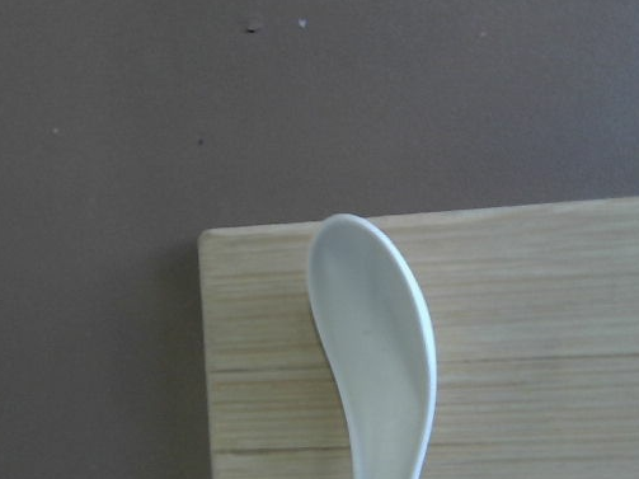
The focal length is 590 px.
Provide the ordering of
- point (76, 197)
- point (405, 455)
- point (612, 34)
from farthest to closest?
point (76, 197) > point (612, 34) > point (405, 455)

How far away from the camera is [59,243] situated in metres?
0.20

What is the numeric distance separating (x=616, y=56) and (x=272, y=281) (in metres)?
0.12

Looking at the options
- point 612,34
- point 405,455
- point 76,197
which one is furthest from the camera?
point 76,197

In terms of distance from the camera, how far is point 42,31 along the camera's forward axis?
197mm

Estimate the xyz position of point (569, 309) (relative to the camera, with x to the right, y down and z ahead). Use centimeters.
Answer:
(6.7, 1.9, 15.7)

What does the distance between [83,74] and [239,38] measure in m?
0.05

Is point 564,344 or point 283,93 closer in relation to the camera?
point 564,344

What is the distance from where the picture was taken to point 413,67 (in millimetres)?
181

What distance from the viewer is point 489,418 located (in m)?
0.16

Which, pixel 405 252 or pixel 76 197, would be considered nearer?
pixel 405 252

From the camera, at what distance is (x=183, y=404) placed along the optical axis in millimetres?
189

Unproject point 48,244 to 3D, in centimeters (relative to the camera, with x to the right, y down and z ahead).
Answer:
(-9.0, 0.2, 19.6)

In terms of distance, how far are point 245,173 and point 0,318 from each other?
0.10 m

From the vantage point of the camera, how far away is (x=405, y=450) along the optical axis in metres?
0.15

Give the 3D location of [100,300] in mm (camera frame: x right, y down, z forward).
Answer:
(-71, 20, 194)

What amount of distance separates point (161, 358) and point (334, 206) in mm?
74

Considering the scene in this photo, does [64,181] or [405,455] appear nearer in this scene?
[405,455]

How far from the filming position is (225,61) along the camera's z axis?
0.19 m

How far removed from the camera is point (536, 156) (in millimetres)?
176

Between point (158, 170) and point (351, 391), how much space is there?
0.09 metres

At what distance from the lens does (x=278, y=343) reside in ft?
0.55

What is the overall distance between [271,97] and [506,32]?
7.5cm
